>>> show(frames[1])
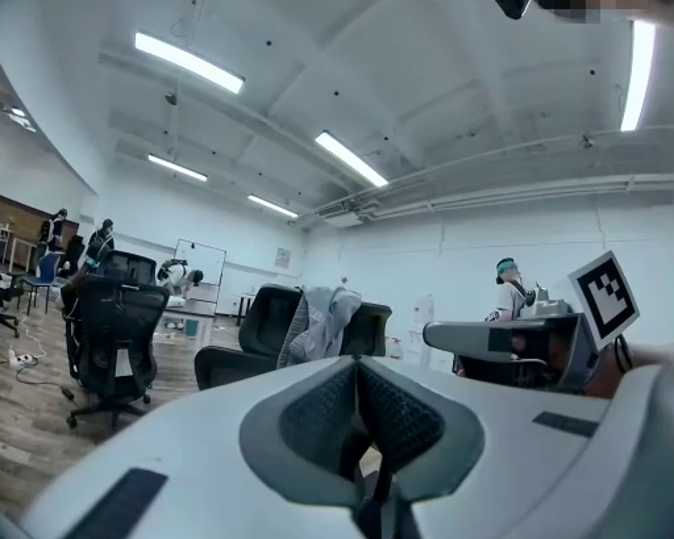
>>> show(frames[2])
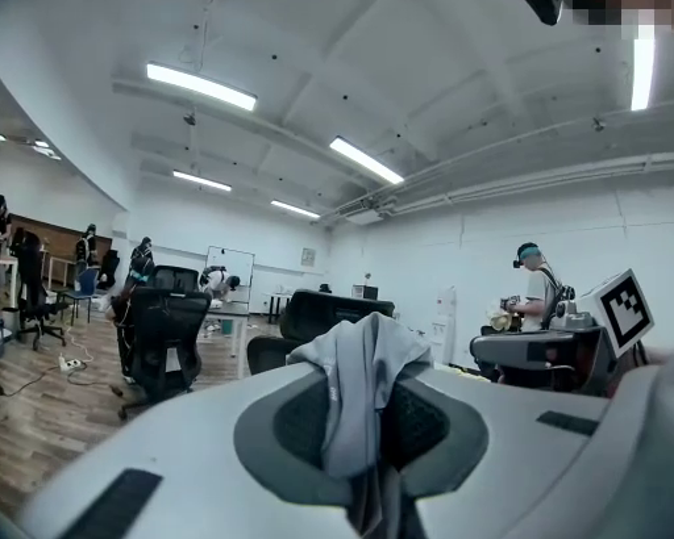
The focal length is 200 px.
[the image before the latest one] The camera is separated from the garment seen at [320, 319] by 29 centimetres.
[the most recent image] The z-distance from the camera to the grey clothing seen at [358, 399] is 9 centimetres.
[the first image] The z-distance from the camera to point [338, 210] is 414 centimetres.
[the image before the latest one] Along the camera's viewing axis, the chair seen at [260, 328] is 42 centimetres out.
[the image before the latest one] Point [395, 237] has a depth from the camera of 384 centimetres.
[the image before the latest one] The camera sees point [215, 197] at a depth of 445 centimetres.
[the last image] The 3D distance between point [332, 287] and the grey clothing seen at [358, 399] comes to 563 centimetres.
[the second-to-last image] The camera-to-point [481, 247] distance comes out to 265 centimetres.
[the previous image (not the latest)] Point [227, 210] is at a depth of 467 centimetres.
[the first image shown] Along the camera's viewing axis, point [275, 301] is 41 centimetres out.
